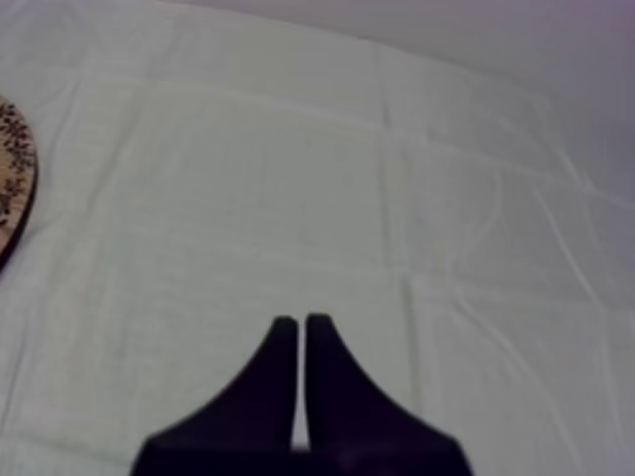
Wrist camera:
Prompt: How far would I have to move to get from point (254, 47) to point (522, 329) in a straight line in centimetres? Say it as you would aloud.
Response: Forty-one centimetres.

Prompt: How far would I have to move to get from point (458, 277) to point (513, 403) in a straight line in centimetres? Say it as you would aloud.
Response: Eleven centimetres.

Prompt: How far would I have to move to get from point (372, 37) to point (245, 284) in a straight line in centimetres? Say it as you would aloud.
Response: Forty-three centimetres.

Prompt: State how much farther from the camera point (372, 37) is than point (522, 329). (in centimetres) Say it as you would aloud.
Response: Twenty-six centimetres.

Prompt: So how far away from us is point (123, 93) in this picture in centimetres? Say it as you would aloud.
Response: Forty-three centimetres.

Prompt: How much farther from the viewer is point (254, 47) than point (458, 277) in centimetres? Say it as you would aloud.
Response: Sixteen centimetres.

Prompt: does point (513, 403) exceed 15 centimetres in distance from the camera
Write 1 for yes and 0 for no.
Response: 1

